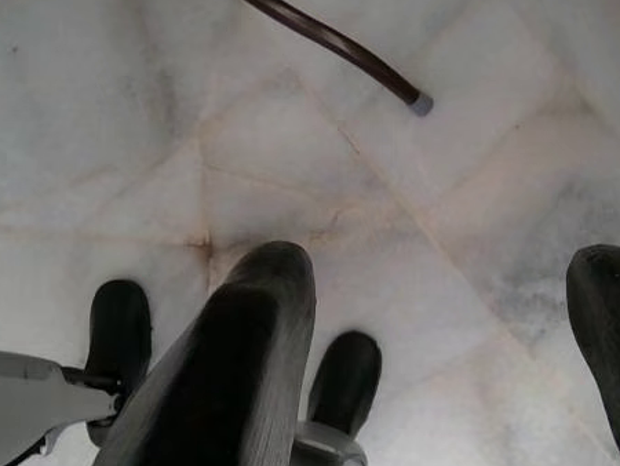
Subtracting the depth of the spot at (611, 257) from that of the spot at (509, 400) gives 0.549 m.
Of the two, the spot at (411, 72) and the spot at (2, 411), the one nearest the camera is the spot at (2, 411).
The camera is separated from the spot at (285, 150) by 0.694 m.
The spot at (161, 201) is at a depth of 0.713 m.
